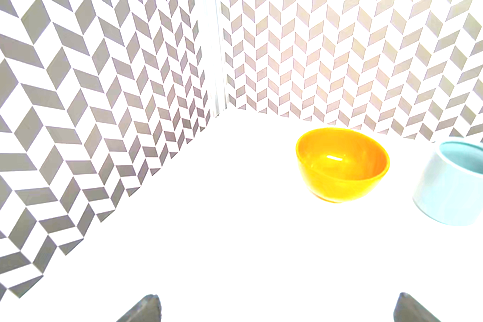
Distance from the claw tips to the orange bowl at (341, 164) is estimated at 310 mm.
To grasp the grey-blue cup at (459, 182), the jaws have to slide right.
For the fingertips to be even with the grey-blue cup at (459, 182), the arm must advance 159 mm.
